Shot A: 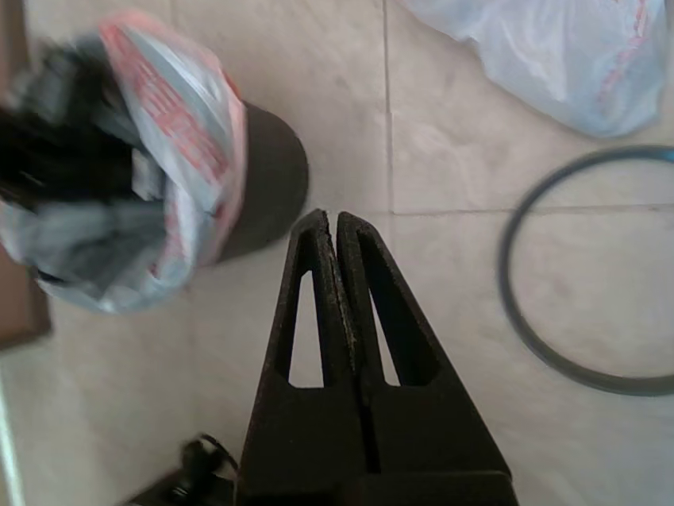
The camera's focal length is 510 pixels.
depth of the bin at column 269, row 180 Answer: Roughly 22.3 in.
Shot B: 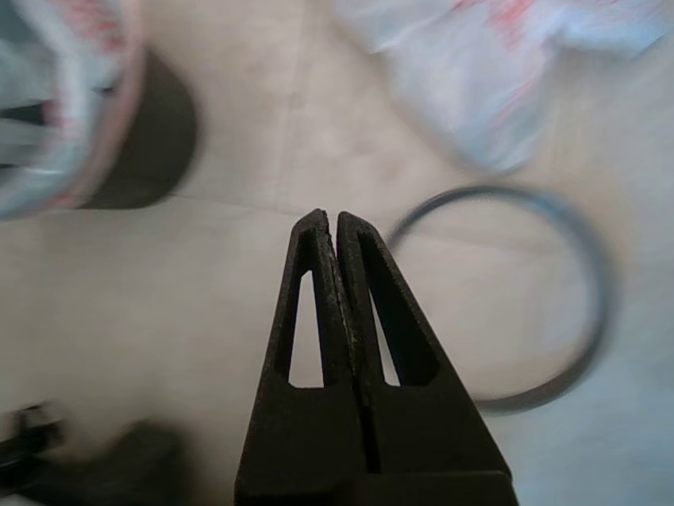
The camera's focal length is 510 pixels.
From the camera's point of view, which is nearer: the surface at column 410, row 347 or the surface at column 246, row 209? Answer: The surface at column 410, row 347.
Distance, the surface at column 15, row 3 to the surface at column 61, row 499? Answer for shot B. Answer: Roughly 17.4 in.
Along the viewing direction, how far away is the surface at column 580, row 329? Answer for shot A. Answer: Roughly 22.3 in.
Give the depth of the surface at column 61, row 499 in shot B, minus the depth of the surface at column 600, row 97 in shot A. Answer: -3.0 in.
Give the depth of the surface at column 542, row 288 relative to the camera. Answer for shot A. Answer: Roughly 22.7 in.
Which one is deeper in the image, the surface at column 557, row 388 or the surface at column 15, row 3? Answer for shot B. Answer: The surface at column 557, row 388.
